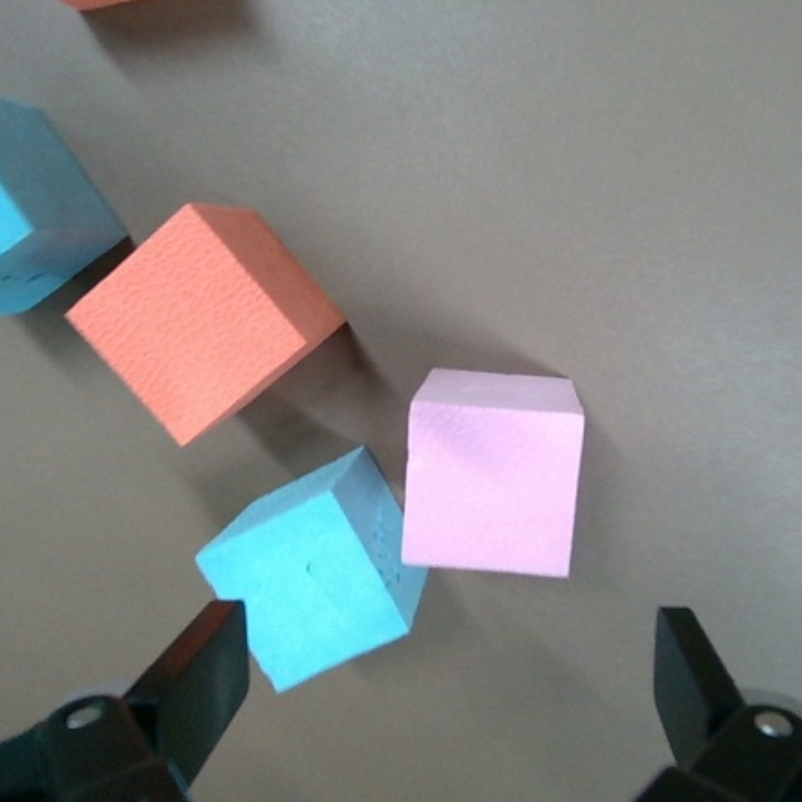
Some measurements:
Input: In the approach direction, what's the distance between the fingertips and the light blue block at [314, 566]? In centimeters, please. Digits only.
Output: 8.7
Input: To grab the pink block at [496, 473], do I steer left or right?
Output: right
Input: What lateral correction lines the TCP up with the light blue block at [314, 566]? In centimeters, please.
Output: 5.6 left
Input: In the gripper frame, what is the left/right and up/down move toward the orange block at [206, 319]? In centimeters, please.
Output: 8.7 left; 7.6 up
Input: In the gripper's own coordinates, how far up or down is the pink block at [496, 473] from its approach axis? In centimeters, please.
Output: 2.3 up
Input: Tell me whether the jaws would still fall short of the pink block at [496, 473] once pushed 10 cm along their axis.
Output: no
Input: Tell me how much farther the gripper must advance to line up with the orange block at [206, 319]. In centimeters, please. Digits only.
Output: 7.6
